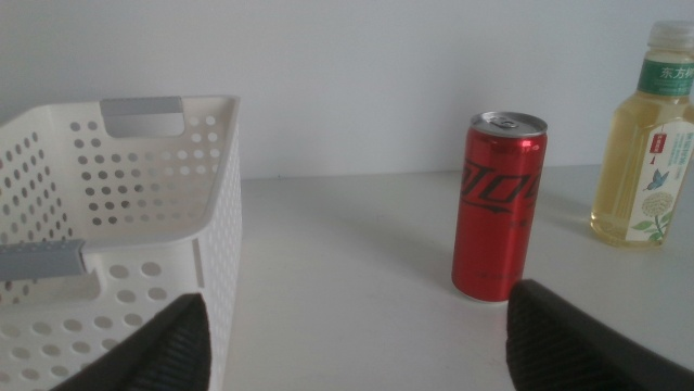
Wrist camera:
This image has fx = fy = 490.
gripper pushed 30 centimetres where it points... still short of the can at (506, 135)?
nope

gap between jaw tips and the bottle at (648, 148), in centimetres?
42.2 centimetres

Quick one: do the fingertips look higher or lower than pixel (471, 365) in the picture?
higher

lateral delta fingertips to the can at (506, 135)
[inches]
right: 4.1 inches

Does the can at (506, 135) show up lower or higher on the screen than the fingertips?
higher

